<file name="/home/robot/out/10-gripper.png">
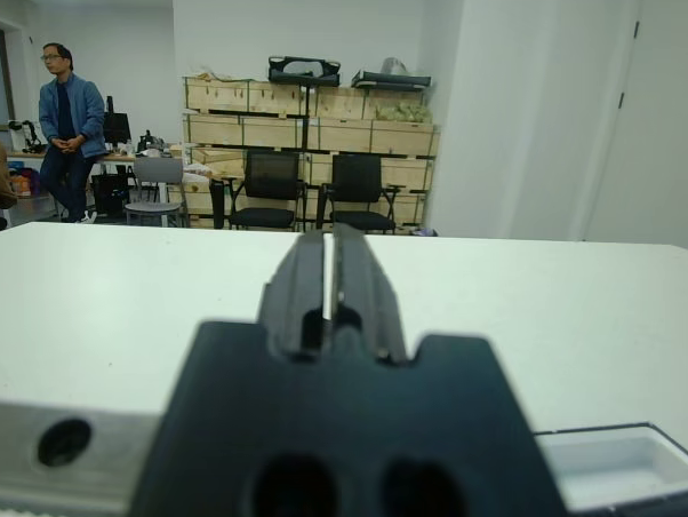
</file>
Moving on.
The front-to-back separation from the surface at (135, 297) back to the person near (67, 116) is 6.0 ft.
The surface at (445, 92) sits 7.3 ft from the camera.
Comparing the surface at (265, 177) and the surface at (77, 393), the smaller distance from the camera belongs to the surface at (77, 393).
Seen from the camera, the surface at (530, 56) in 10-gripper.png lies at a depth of 7.0 ft.
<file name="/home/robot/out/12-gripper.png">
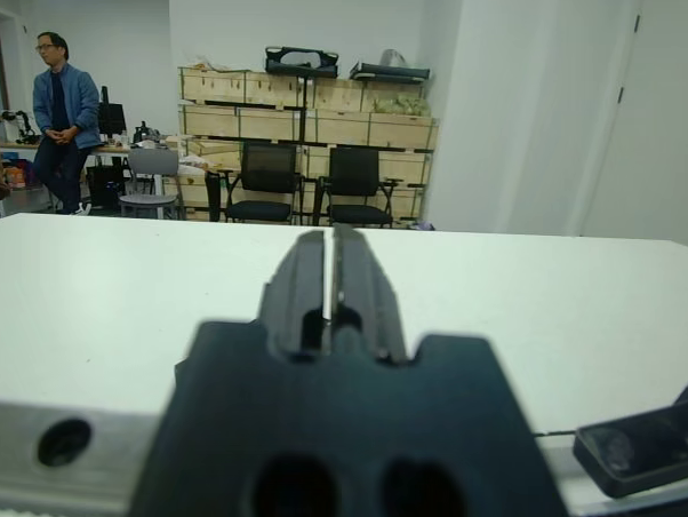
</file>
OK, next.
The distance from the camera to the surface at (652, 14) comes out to 6.1 ft.
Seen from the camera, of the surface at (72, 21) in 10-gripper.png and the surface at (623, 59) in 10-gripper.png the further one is the surface at (72, 21) in 10-gripper.png.
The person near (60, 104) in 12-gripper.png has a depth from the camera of 6.9 ft.
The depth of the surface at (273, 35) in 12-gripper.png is 8.1 ft.
